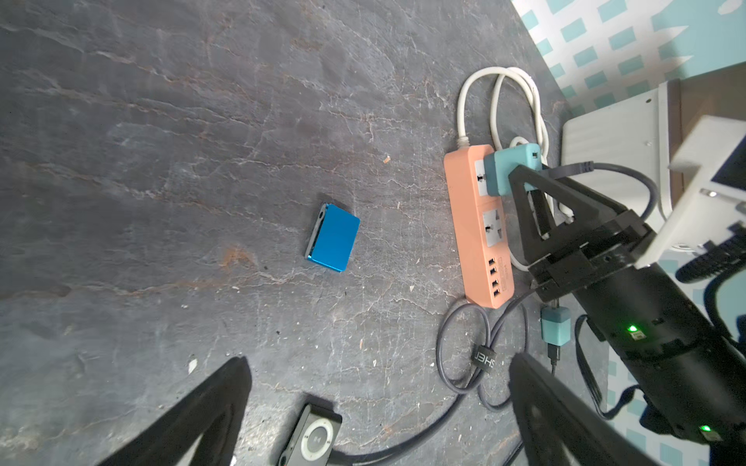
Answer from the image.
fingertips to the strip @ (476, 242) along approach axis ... 16.2 centimeters.
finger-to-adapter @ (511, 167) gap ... 22.1 centimeters.
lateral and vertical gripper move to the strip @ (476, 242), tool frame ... 10.0 centimeters right, then 4.2 centimeters down.
